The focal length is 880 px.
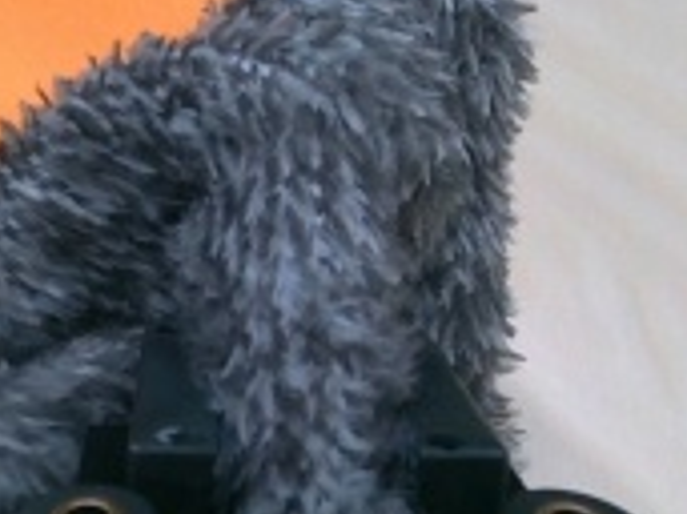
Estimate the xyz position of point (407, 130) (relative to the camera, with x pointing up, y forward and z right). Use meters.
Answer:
(0.012, 0.090, 0.006)

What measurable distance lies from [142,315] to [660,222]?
161 millimetres

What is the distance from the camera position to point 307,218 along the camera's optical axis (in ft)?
0.271

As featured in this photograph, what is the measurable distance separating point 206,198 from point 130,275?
0.013m

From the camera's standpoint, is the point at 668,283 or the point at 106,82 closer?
the point at 106,82

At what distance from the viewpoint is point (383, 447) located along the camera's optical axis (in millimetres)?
78

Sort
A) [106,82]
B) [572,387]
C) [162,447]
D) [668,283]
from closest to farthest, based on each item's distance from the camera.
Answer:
[162,447] → [106,82] → [572,387] → [668,283]

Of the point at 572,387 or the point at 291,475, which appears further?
the point at 572,387

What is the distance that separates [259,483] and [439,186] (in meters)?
0.037

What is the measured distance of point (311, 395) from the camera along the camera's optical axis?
0.077 m

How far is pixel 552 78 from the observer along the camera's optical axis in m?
0.255

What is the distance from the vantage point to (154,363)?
8.5 cm

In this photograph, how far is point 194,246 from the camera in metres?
0.087

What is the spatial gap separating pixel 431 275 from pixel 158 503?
0.040 metres

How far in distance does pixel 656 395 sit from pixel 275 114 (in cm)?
13.2

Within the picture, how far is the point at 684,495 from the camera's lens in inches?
6.91

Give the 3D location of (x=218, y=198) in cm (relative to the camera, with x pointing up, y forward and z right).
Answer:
(0.6, 8.7, -1.3)

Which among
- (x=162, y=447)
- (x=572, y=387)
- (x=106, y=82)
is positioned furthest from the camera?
(x=572, y=387)

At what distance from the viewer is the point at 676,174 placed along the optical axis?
0.235 m

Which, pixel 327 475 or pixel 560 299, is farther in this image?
pixel 560 299

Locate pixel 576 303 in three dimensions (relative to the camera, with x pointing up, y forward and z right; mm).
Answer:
(-11, 204, 50)

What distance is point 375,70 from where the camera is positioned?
0.089m

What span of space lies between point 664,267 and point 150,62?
153 millimetres
